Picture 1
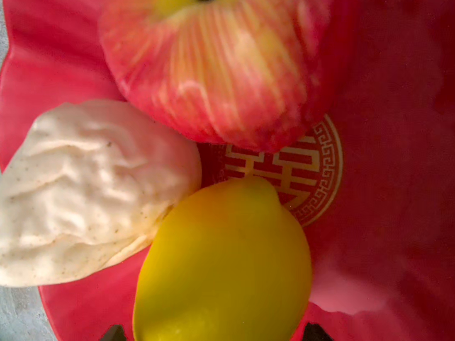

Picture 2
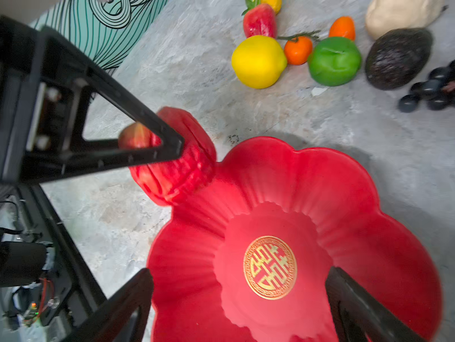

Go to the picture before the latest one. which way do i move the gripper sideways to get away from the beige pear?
right
